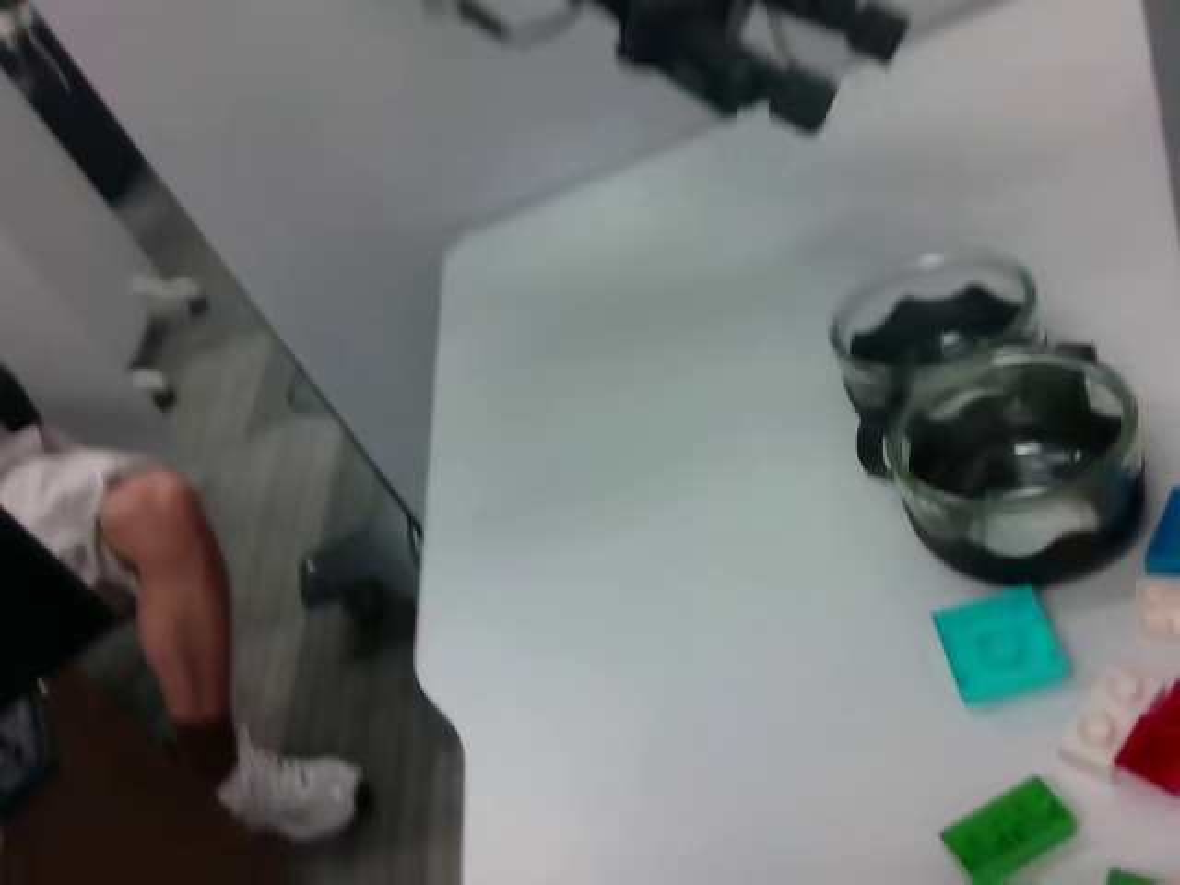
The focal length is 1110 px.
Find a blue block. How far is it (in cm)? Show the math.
Location: (1002, 646)
Edge pixels: (948, 663), (1049, 629)
Span in the image = √((1049 - 948)² + (663 - 629)²) = 107 px
Actual span ≈ 3.2 cm
Distance = focal length × actual span / span in the image = 1110 × 3.2 / 107 = 33.2 cm
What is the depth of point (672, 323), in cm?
56.6
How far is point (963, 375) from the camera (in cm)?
39.5
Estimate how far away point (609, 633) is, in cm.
42.8
